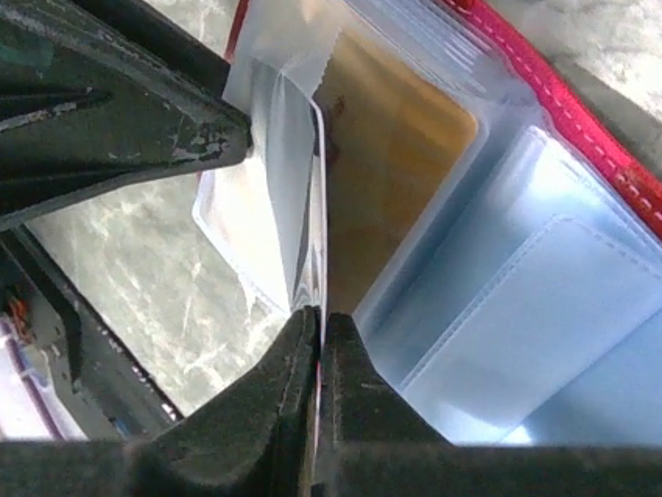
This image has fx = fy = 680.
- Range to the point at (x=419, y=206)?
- 13.4 cm.
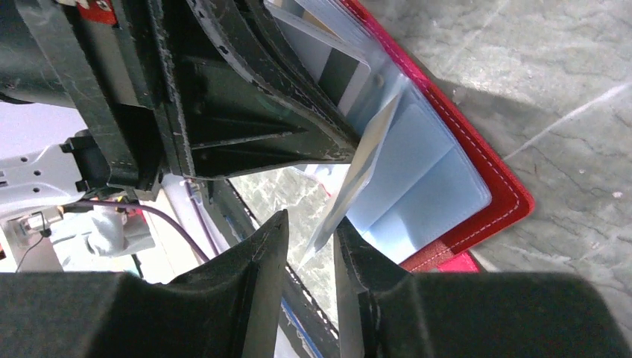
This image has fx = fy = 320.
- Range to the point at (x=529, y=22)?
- 9.5 cm.
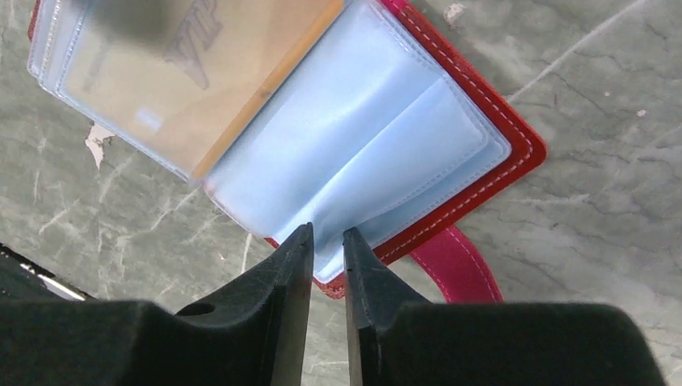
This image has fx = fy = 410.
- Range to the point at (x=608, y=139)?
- 11.2 cm.
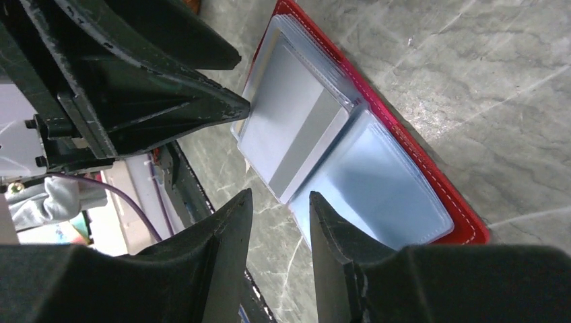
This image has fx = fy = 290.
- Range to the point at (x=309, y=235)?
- 19.1 cm.
